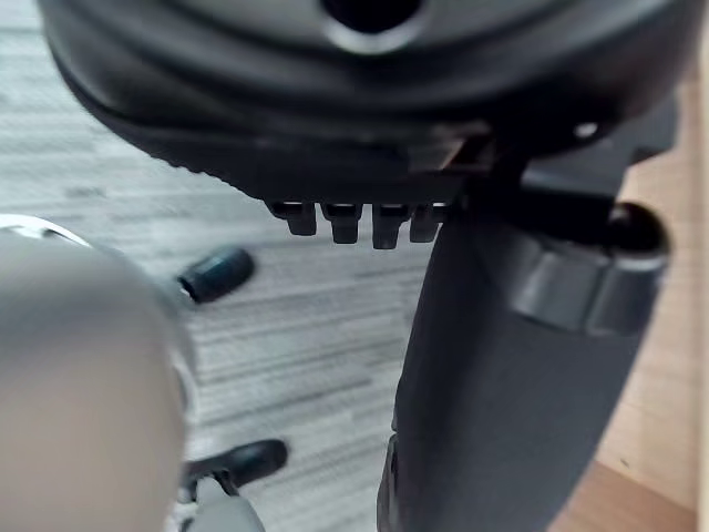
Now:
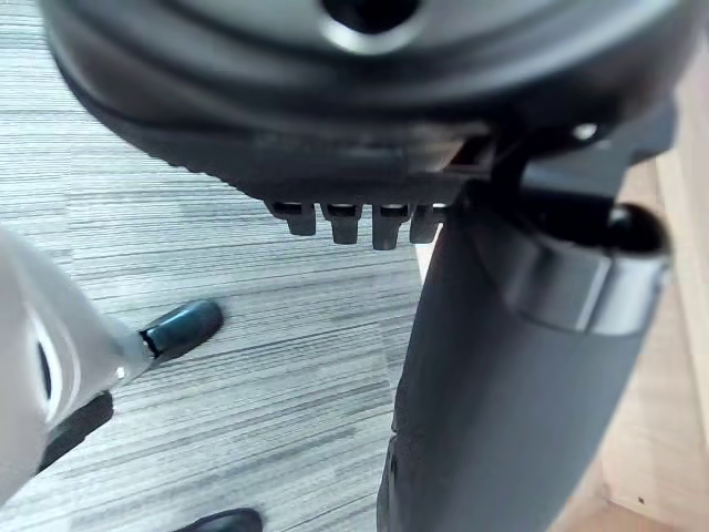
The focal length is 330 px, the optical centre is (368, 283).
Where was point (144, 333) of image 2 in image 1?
[184, 279]
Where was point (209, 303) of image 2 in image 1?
[240, 252]
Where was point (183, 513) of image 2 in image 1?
[220, 440]
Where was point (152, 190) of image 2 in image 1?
hidden
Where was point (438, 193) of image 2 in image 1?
on the gripper
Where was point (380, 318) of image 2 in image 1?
[400, 278]
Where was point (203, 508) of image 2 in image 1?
[237, 437]
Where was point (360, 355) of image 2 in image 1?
[381, 311]
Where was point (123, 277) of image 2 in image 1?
[157, 221]
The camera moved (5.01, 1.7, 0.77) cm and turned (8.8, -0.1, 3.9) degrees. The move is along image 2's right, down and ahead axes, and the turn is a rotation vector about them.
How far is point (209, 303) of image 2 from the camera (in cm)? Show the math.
Match in image 1: (240, 252)
Lens distortion: small
Without the rotation = (240, 252) rotated by (-8.8, 0.1, -3.9) degrees = (241, 312)
Parallax in x = 241 − 209 = 32 px
Pixels from centre = 241 − 368 = -127 px
Depth = (focal length × move right − pixels from centre × move ahead) ÷ parallax = (330 × 5.01 − (-127) × 0.77) ÷ 32 = (1653.3 − (-97.79)) ÷ 32 = 1751.09 ÷ 32 = 54.7 cm
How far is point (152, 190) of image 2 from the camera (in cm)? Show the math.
Match in image 1: hidden, so can't triangulate
Estimated depth ≈ 54.0 cm
